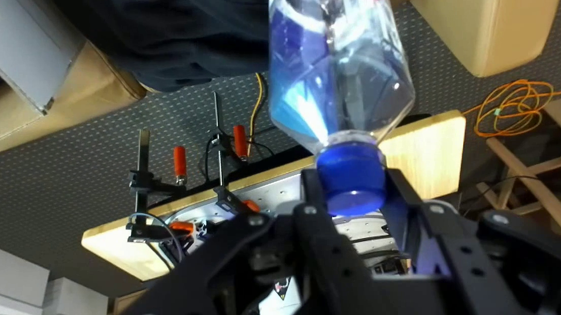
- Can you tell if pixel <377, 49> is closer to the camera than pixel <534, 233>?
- no
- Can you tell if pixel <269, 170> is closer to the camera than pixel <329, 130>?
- no
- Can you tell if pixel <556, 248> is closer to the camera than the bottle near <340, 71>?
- yes
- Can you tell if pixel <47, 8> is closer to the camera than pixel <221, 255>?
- no
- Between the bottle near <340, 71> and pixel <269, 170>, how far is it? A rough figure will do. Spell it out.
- nineteen inches
